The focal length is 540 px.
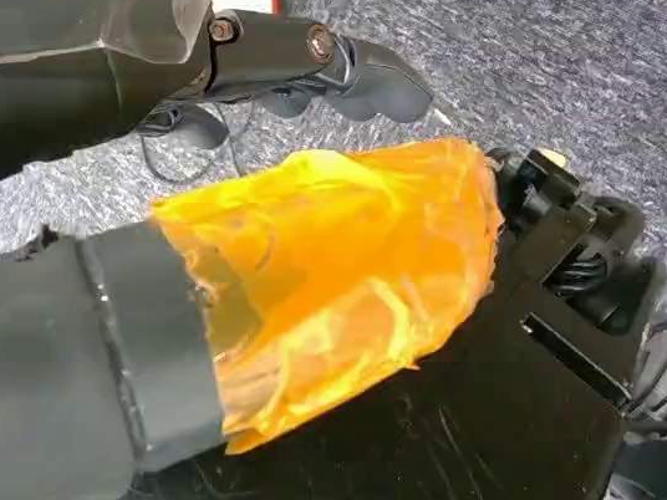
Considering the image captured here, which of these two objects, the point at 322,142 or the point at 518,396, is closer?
the point at 518,396

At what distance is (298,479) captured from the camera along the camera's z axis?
4.21 inches

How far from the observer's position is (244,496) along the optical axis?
0.336 feet

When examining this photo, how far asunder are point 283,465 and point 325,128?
0.545 m

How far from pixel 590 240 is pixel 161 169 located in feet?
2.112

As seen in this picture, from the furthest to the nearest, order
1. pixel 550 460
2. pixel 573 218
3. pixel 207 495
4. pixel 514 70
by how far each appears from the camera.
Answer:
pixel 514 70, pixel 573 218, pixel 550 460, pixel 207 495

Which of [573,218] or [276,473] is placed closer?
[276,473]

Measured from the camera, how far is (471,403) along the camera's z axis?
13.0 cm

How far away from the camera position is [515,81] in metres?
0.532

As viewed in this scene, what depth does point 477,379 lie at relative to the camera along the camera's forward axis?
0.135 m

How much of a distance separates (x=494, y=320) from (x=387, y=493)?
0.060 meters

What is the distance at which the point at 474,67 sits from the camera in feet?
1.789

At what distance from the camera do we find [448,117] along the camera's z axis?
56.2 centimetres

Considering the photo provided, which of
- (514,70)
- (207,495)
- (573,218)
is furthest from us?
(514,70)

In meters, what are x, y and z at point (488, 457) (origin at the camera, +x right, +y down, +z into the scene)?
(0.035, 0.047, 0.123)

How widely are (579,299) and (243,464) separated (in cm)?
13.3

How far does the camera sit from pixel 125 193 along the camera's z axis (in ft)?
2.512

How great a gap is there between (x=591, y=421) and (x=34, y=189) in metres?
0.918

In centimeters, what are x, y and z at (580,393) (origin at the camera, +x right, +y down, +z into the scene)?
(6.4, 3.7, 14.3)

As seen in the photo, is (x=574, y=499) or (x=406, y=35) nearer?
(x=574, y=499)

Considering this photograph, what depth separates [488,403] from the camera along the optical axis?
5.19 inches

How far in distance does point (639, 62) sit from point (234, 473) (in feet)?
1.723

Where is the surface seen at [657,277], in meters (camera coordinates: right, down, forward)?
(0.110, 0.010, 0.188)
